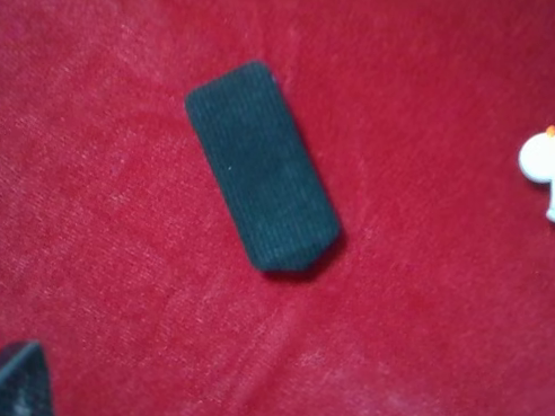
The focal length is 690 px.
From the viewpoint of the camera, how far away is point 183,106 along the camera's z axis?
42.1 cm

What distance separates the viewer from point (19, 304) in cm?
42.3

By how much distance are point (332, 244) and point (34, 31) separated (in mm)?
223

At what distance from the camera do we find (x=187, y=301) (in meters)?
0.418

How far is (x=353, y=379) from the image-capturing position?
412mm

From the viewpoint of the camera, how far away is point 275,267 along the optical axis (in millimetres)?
393

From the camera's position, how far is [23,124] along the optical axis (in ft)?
1.394

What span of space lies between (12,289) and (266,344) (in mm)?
157

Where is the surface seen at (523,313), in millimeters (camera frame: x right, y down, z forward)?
(147, 63, 408)

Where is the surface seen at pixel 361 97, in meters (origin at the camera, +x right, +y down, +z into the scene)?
(0.051, -0.067, 0.415)

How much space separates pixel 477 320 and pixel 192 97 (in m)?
0.214

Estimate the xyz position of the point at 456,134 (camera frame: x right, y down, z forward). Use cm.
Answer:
(10.8, -4.4, 41.2)

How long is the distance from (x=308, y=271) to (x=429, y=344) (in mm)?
84

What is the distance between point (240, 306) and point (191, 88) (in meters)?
0.136

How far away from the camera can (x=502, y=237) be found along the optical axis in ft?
1.344

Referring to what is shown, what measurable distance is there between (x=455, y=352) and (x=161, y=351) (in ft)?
0.577

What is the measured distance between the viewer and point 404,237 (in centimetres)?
41.2

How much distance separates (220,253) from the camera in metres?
0.418
